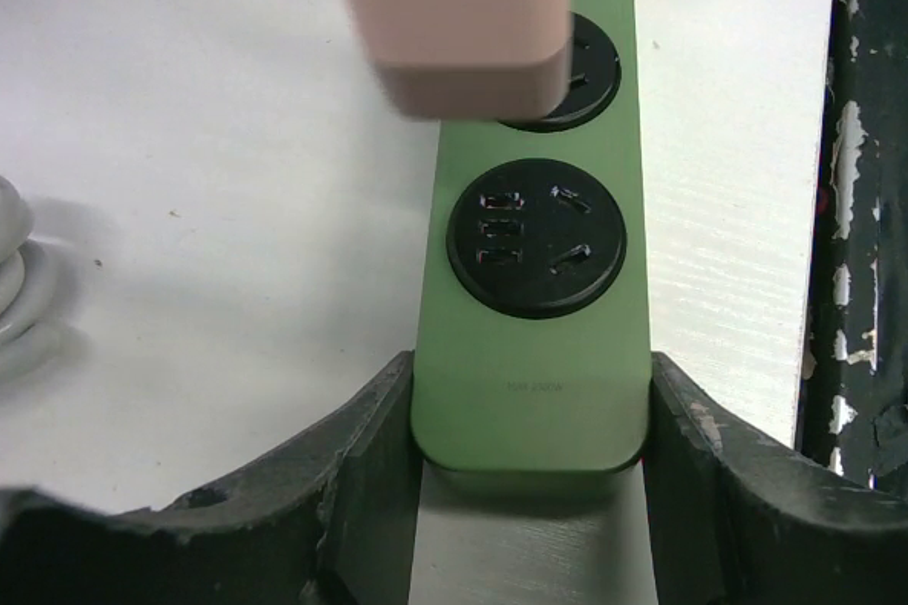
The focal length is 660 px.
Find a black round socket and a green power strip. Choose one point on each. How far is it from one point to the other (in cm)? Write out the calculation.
Black round socket: at (536, 221), depth ≈ 13.4 cm
Green power strip: at (527, 385), depth ≈ 12.3 cm
Difference across the image ≈ 3.1 cm
Depth difference = 13.4 - 12.3 = 1.1 cm
Distance = √(difference across the image² + depth difference²) = √(3.1² + 1.1²) = 3.3 cm
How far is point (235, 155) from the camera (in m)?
0.175
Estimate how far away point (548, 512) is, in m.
0.142
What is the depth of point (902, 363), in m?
0.160
